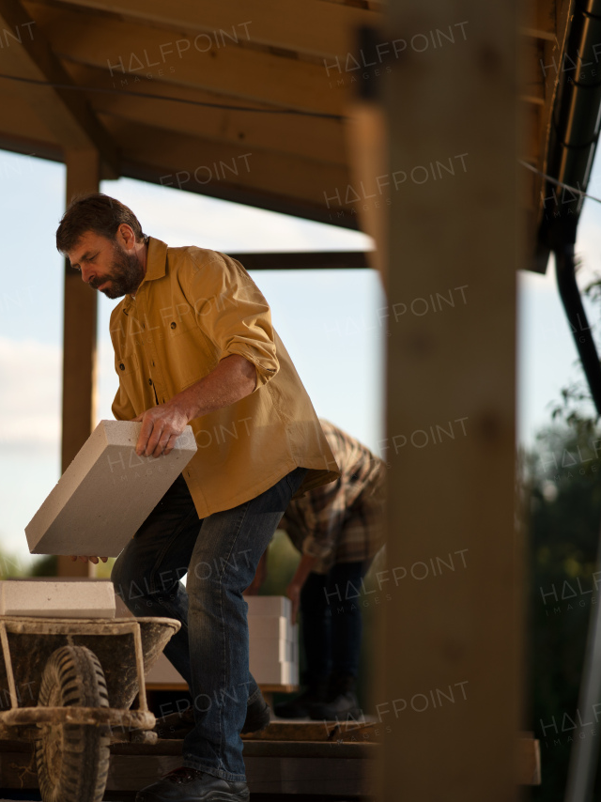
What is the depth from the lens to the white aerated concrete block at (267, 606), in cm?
1170.3
